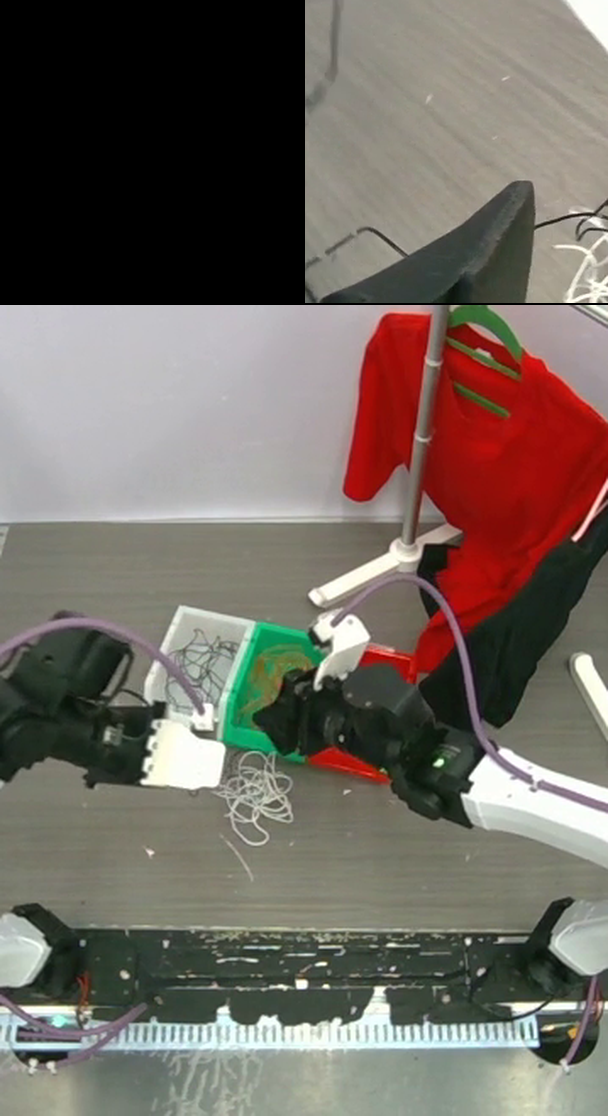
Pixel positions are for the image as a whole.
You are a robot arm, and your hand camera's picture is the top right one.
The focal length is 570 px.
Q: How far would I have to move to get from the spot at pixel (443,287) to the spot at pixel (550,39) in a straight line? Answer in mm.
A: 346
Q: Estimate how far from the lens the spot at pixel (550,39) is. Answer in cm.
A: 40.7
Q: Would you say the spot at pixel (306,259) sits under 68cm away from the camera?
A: Yep
